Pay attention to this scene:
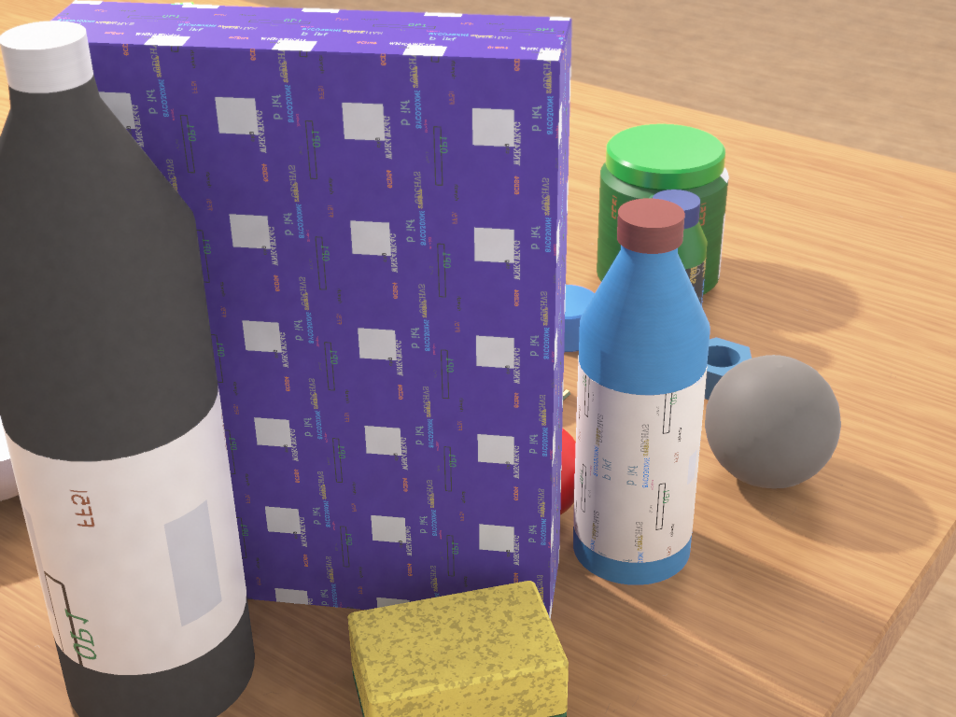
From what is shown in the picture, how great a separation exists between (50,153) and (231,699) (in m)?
0.274

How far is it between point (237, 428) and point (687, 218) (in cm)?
34.6

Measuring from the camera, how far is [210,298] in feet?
1.977

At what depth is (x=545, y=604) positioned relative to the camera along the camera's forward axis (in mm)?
669

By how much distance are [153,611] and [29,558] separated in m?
0.175

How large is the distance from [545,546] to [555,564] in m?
0.042

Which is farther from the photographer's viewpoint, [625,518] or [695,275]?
[695,275]

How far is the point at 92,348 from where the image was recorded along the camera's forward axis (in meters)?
0.511

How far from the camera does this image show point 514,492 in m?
0.635

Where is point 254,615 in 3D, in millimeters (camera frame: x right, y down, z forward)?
(-111, 128, 687)

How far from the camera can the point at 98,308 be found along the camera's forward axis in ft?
1.652

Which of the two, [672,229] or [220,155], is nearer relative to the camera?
[220,155]

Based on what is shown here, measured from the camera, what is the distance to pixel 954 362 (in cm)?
87.5

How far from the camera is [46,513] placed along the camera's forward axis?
559 mm

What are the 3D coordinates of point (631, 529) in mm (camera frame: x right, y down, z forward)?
(76, 85, 684)

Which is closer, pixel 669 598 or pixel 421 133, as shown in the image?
pixel 421 133

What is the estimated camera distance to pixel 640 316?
2.059 feet
